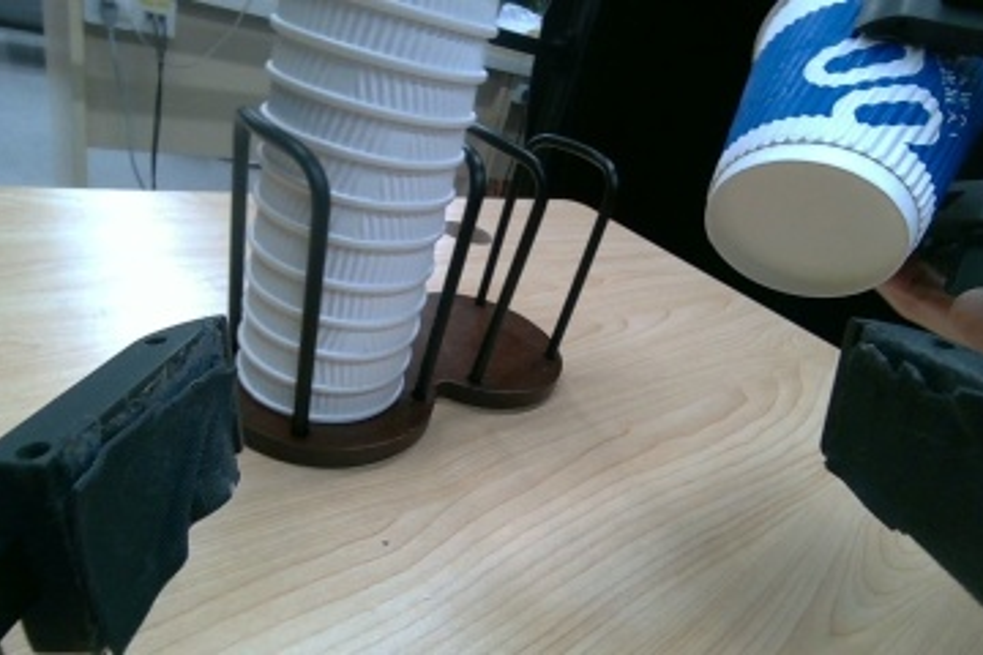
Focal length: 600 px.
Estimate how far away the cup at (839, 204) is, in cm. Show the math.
Actual size ≈ 7.3 cm
Opposite edges: (811, 295), (891, 45)
Size in the image = √((891 - 811)² + (295 - 45)²) = 262 px
Distance from the camera = focal length × actual size / size in the image = 600 × 7.3 / 262 = 16.7 cm
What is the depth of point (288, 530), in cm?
21.7
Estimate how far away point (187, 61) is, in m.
1.344
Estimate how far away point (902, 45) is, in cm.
16.4
